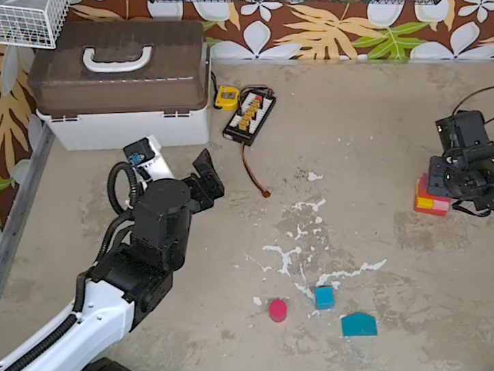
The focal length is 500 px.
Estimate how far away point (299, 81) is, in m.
1.203
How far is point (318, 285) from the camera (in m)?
0.890
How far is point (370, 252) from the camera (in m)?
0.934
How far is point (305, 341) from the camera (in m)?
0.831
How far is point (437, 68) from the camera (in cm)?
122.3
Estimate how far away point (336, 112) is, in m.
1.137
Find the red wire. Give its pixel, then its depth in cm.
(265, 192), 100.0 cm
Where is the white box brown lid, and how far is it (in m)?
(161, 78), 0.890 m
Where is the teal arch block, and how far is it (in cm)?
(355, 324), 85.1 cm
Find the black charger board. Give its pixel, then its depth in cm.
(257, 102), 112.7 cm
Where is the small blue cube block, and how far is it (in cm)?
(326, 297), 86.9 cm
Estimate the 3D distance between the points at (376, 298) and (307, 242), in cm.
15.7
